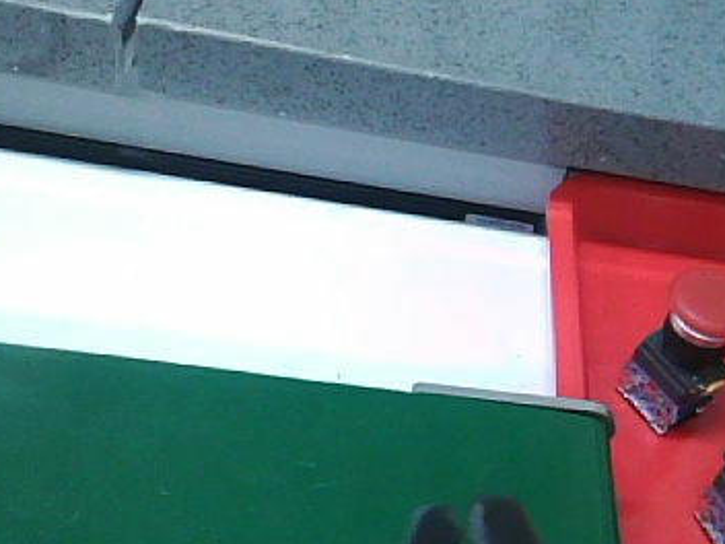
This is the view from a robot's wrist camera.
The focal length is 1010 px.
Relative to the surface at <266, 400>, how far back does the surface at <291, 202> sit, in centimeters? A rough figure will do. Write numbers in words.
Eighteen centimetres.
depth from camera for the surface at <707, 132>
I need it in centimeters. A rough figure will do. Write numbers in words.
Forty-eight centimetres.
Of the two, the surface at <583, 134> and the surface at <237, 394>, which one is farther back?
The surface at <583, 134>.
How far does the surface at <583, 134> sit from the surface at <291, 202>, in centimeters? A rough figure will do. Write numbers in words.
Sixteen centimetres.
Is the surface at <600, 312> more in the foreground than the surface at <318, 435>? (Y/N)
N.
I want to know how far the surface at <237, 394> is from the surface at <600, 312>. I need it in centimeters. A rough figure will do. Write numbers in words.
Twenty-two centimetres.
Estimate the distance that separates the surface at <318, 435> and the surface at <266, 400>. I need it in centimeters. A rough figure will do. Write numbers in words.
Two centimetres.
